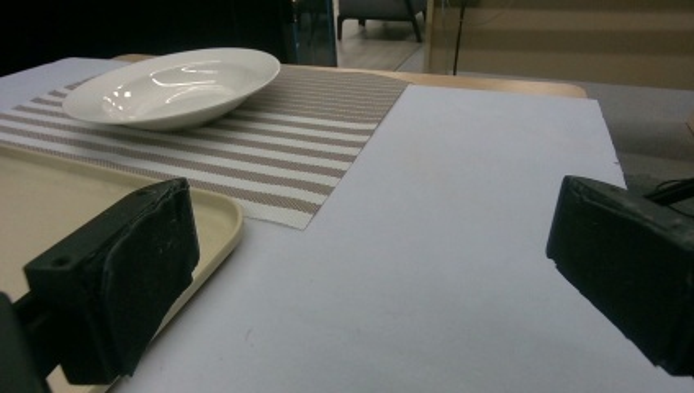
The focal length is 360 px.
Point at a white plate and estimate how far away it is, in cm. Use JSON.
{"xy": [172, 92], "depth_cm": 41.6}
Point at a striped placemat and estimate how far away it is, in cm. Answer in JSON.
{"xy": [270, 156], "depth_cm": 30.0}
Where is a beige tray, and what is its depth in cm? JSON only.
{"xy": [56, 190], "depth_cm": 27.2}
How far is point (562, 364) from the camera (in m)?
0.15
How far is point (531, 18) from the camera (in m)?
1.26
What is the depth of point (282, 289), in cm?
18.9
